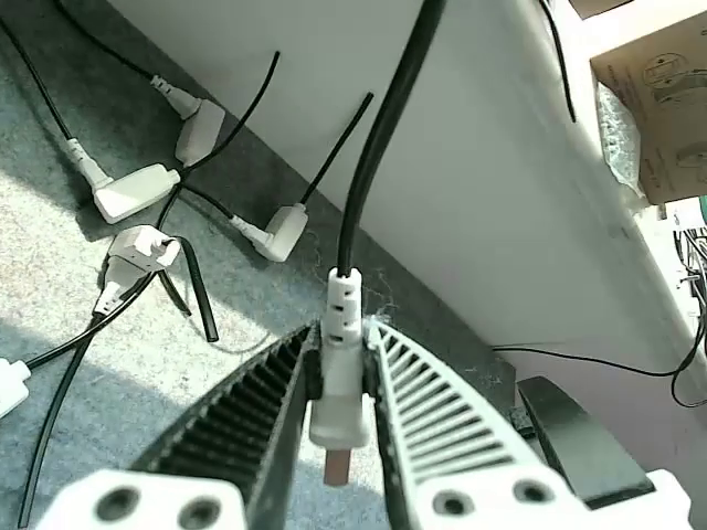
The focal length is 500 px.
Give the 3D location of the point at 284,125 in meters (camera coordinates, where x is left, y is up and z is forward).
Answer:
(0.063, 0.128, 0.457)

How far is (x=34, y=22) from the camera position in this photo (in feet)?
1.13

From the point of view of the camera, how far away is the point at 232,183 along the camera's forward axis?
1.452 ft

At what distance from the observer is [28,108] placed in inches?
12.99

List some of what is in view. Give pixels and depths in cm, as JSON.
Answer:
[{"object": "white wall", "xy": [496, 166], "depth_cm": 44.0}, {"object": "white two-prong plug", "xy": [338, 393], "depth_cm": 12.2}, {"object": "small white adapter", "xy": [138, 248], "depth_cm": 32.1}]

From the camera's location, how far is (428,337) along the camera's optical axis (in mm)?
627

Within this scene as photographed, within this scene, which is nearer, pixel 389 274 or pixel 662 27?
pixel 662 27

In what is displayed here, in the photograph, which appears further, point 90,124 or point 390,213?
point 390,213

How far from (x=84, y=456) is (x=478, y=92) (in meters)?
0.37

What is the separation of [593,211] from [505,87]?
0.534 ft

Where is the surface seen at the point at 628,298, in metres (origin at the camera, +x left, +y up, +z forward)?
(-0.311, -0.039, 0.568)

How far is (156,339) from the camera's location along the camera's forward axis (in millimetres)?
363

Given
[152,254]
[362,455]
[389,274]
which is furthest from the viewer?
[389,274]

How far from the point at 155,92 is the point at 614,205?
1.331 feet

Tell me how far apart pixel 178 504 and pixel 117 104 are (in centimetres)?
37.7

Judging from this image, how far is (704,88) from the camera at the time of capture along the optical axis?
39.3cm

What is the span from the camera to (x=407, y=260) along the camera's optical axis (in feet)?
1.98

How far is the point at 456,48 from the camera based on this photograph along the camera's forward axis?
35.1 centimetres
